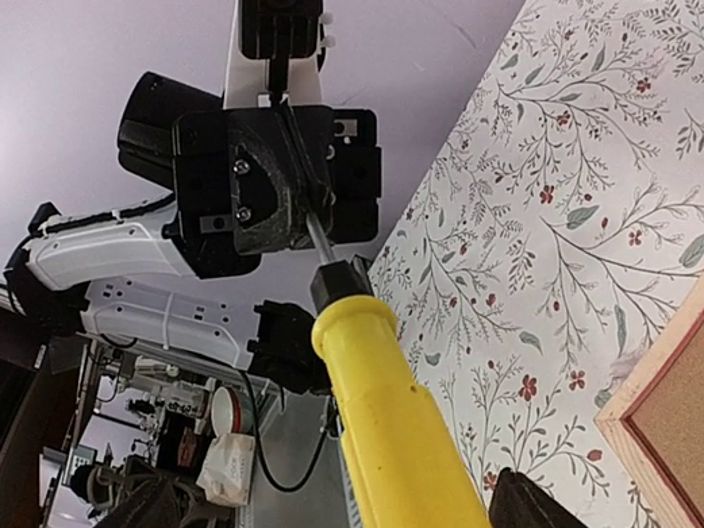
Looking at point x=134, y=45 and point x=469, y=346, the camera sits closer to point x=469, y=346.
Between point x=31, y=24 and point x=603, y=334, the lens is nearest to point x=603, y=334.
Judging by eye, point x=560, y=162 is 0.366 m from the camera.
From point x=31, y=24 to point x=647, y=220 it is 0.718 m.
From the viewpoint of this photo, point x=57, y=249 is 0.357 m away.
From where the picture was taken, point x=647, y=220 is about 0.265 m away.
